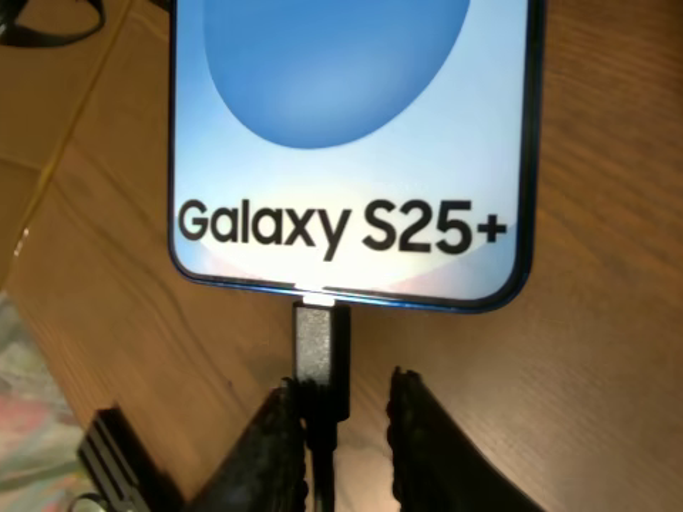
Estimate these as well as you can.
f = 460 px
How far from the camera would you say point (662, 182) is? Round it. 28 centimetres.
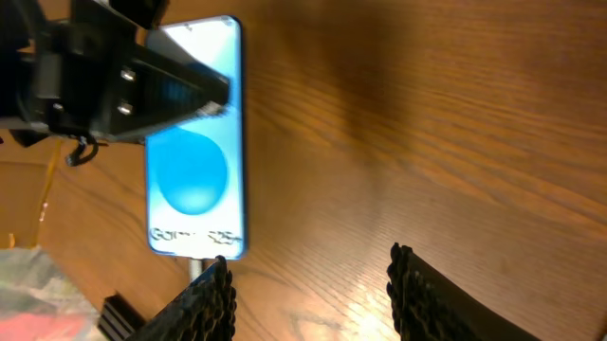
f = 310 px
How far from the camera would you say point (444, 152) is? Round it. 31 centimetres.
